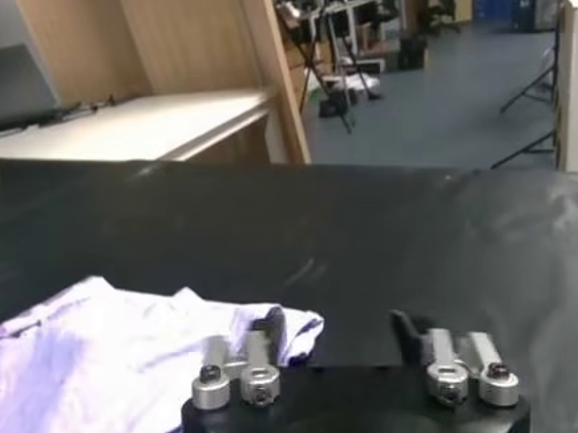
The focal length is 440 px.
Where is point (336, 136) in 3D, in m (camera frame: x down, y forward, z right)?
(-0.617, 3.348, 0.373)

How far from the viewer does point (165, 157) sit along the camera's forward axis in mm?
1004

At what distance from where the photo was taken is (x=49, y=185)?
889 mm

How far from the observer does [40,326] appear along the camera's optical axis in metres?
0.372

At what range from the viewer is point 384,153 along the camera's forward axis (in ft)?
9.345

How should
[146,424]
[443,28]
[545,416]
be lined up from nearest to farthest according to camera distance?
[545,416] → [146,424] → [443,28]

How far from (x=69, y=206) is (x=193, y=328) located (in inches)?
20.76

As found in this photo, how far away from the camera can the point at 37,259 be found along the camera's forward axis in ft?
1.940

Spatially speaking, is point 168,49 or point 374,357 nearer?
point 374,357

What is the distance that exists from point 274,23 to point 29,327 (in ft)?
3.208

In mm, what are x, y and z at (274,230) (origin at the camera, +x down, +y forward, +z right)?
(16, 515, -16)

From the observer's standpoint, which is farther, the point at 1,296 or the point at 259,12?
the point at 259,12

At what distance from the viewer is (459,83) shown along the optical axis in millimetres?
3918

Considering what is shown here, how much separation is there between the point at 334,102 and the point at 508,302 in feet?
11.659

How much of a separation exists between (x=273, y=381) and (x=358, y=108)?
155.99 inches

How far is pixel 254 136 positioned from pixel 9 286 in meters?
0.941

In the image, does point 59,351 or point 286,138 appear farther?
point 286,138

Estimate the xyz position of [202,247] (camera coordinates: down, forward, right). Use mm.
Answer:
(37, 519, -100)

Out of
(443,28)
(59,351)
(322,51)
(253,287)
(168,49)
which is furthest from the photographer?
(443,28)

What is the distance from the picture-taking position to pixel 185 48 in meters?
1.711

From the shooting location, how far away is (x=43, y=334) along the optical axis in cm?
35.2

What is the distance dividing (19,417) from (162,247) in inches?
10.31

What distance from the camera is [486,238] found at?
40.6cm
